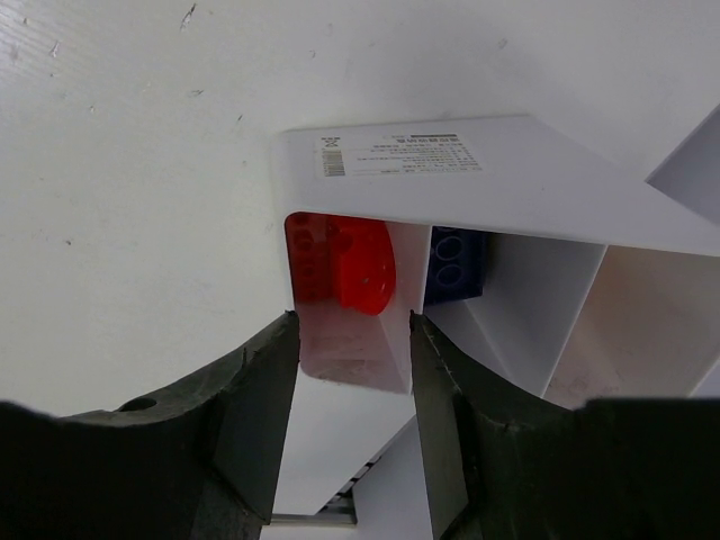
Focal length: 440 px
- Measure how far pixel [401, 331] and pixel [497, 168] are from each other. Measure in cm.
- about 7.9 cm
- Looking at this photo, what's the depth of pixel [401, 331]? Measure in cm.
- about 19.3 cm
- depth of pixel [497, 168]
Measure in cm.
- about 17.6 cm
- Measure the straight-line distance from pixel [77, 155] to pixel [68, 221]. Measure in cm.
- about 3.5 cm
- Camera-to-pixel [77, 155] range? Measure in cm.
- about 18.9 cm
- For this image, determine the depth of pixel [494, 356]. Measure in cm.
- about 21.7 cm
